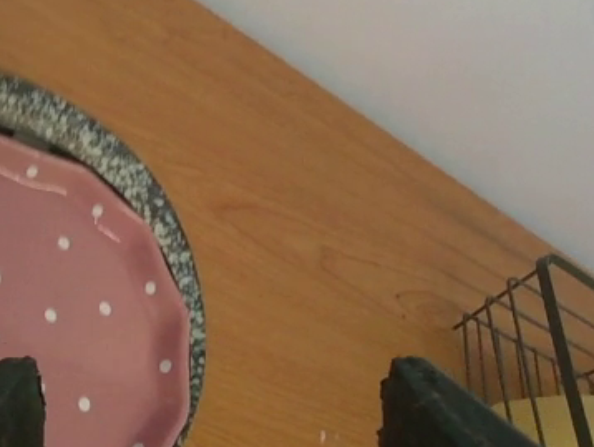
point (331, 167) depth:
60.8 centimetres
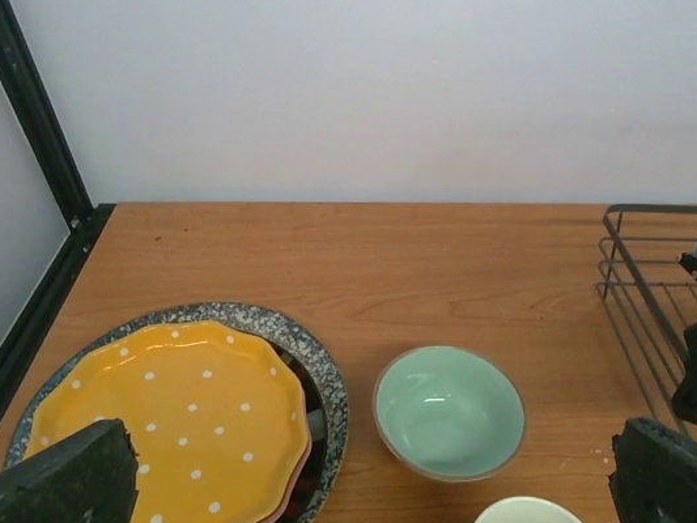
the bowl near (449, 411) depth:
43.7 centimetres
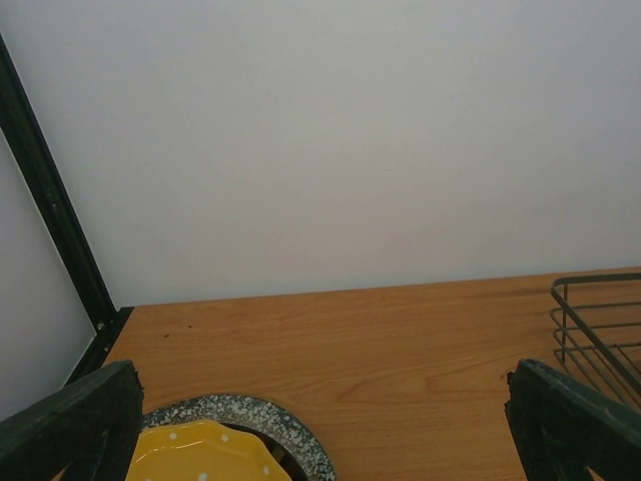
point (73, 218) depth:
56.4 centimetres
